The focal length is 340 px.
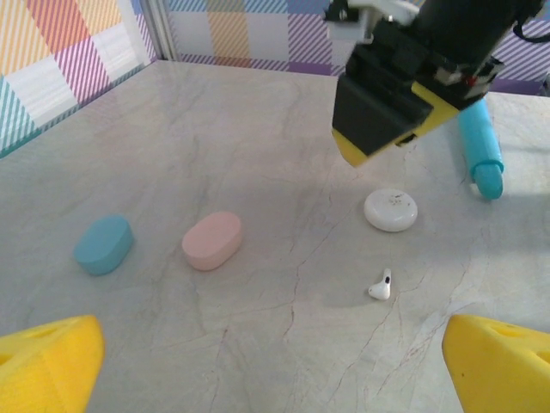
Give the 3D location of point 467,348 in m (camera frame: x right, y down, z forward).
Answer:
(0.048, 0.034, 0.082)

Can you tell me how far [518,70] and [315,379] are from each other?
0.594m

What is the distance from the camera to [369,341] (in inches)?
9.78

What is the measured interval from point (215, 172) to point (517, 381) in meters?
0.373

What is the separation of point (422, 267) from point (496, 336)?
23.3 cm

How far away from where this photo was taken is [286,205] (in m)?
0.360

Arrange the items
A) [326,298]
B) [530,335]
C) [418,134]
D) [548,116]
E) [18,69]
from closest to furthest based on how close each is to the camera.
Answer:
[530,335] < [326,298] < [418,134] < [548,116] < [18,69]

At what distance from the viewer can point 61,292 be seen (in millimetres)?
301

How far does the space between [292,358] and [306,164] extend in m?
0.232

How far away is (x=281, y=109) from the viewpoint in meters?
0.512

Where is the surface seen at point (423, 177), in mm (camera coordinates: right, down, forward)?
(171, -33, 375)

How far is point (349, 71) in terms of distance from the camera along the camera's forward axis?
0.737 ft

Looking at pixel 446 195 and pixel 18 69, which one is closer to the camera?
pixel 446 195

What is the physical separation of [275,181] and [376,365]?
220 mm

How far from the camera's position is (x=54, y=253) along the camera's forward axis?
0.336m

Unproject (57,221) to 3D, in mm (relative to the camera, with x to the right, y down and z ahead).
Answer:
(-236, 15, 370)

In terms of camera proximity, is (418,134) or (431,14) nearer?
(431,14)

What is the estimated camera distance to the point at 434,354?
0.237 m

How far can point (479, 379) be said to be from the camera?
7.6 cm

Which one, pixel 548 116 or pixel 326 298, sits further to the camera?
pixel 548 116

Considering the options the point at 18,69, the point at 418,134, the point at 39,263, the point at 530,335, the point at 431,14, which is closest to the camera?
the point at 530,335

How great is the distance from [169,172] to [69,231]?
0.129 meters

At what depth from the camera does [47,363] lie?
0.233ft
